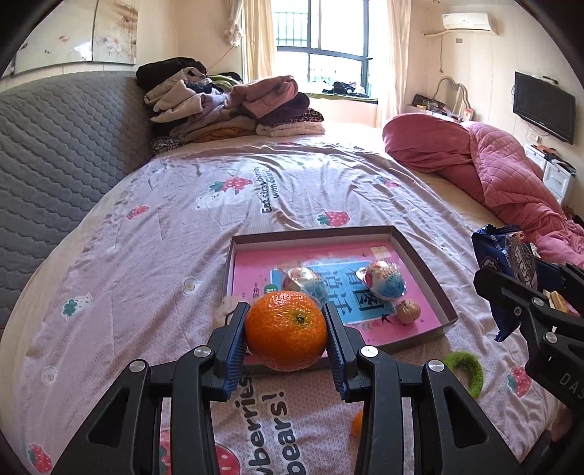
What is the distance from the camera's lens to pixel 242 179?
598mm

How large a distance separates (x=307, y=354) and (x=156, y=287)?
0.31m

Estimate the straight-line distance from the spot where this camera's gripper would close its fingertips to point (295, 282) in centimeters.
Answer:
13.7

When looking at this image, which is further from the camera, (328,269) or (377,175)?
(377,175)

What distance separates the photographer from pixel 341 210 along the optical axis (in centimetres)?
49.5

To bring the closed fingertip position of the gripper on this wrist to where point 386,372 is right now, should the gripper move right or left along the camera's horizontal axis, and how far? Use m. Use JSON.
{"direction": "right", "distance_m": 0.034}

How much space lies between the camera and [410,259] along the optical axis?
1.143 ft

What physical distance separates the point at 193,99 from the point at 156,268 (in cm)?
102.9

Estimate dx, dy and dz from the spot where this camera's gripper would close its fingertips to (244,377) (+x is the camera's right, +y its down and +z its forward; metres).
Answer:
(-0.049, 0.105, 0.087)

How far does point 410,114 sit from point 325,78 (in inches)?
108.06

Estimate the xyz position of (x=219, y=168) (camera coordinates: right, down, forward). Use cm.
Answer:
(-22.1, -26.1, 66.5)

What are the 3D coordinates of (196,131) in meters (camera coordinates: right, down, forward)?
(-0.502, -0.653, 1.038)

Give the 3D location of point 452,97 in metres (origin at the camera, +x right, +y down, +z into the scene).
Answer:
(2.526, -2.357, 2.158)

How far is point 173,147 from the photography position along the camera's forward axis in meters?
1.02

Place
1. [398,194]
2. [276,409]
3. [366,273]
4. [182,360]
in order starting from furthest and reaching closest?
[398,194] → [366,273] → [276,409] → [182,360]

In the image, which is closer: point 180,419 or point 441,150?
point 180,419

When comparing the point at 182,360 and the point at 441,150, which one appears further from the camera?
the point at 441,150

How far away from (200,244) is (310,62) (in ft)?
11.22

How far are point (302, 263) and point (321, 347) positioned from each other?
26.9 centimetres

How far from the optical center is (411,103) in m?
2.29

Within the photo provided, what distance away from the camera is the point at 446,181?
2.286 feet

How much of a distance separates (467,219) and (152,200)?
2.928 feet

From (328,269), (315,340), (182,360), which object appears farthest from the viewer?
(328,269)

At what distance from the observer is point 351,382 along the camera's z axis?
67 millimetres

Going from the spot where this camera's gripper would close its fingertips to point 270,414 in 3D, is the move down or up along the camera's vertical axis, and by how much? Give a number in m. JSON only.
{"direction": "down", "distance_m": 0.133}

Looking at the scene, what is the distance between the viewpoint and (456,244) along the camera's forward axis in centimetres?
39.4

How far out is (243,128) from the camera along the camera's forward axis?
1.08 meters
